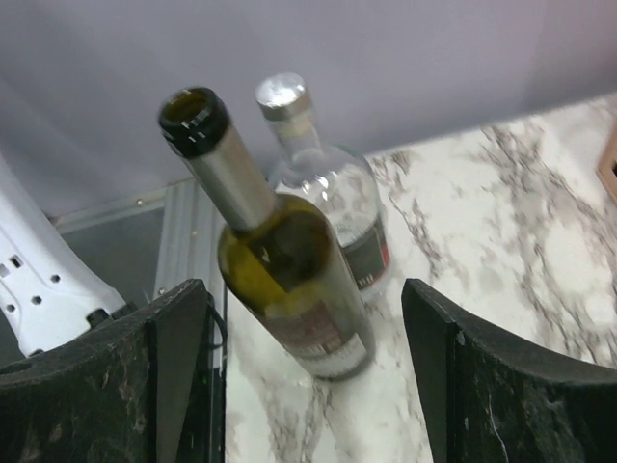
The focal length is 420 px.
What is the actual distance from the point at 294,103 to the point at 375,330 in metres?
0.237

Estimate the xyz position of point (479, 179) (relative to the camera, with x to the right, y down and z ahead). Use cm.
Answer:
(19.2, -5.8, 46.3)

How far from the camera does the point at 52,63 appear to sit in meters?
0.445

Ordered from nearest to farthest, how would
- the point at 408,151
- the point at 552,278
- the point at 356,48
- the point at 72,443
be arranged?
the point at 72,443 → the point at 552,278 → the point at 356,48 → the point at 408,151

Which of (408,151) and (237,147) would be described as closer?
(237,147)

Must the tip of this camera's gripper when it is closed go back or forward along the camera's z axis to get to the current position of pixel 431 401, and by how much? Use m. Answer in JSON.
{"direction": "back", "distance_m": 0.038}

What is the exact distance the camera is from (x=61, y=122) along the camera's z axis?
0.502m

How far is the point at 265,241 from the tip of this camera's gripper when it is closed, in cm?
7.7

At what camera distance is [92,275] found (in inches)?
12.49

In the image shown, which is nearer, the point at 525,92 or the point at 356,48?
the point at 356,48

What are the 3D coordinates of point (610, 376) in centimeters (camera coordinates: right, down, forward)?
(4.5, 2.2, 6.0)

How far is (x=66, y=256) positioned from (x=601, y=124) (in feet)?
1.800

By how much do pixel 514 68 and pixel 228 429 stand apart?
50.7cm

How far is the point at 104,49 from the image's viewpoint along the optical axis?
0.438 meters

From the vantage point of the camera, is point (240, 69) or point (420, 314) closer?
point (420, 314)

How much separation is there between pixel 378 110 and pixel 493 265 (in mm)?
239

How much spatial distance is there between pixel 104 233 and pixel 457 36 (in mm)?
510

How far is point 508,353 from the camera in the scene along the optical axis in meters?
0.079

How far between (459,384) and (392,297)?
0.331 metres

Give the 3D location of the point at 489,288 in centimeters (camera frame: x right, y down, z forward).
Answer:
(17.2, 5.5, 39.1)

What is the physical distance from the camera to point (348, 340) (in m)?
0.313

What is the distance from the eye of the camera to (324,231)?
24.6cm

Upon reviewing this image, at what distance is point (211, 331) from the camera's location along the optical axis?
44.4 cm

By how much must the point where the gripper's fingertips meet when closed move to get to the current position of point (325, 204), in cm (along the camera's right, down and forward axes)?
(1.4, -4.1, 16.9)

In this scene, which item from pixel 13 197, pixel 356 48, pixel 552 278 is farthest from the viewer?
pixel 356 48

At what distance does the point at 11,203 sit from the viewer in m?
0.293

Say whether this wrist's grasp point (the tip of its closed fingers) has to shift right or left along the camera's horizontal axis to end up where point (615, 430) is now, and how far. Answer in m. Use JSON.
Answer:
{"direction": "right", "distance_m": 0.036}
